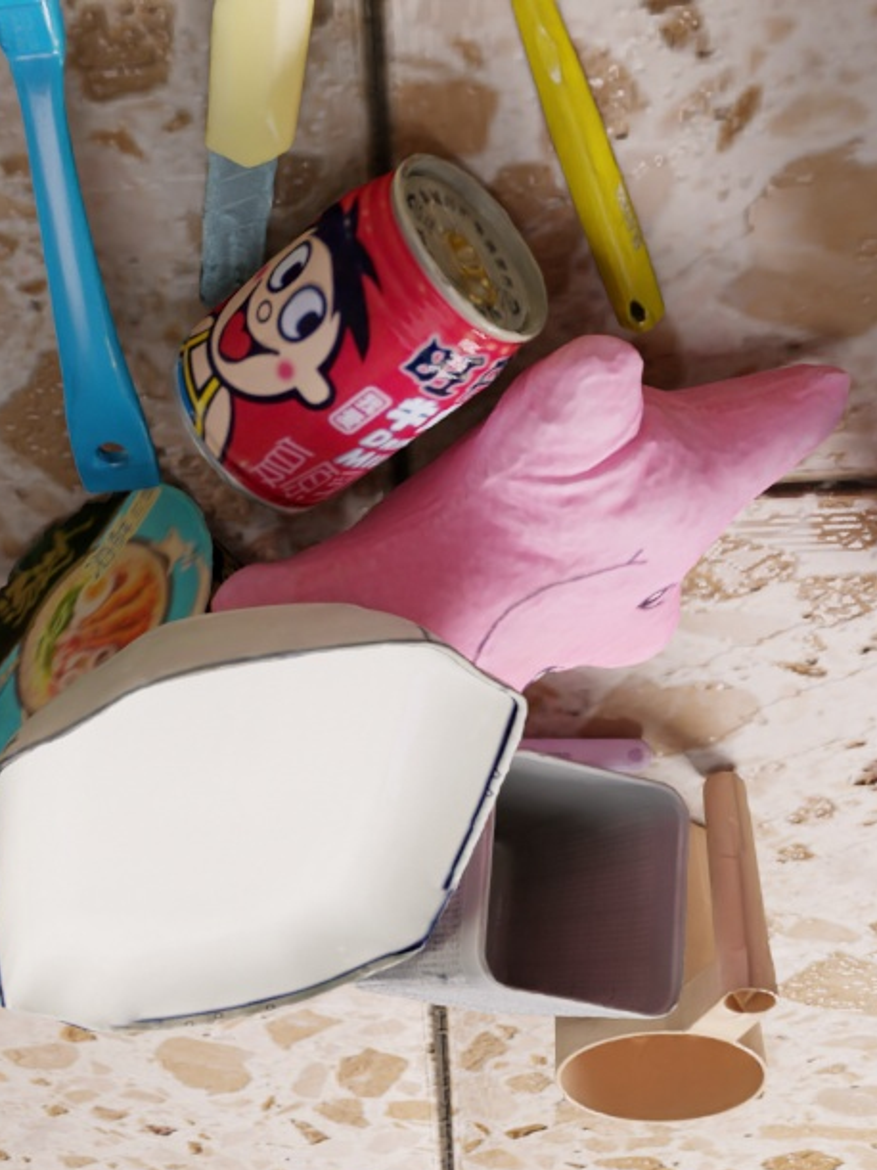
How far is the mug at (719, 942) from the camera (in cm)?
72.2
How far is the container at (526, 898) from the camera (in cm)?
69.2
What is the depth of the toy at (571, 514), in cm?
56.1
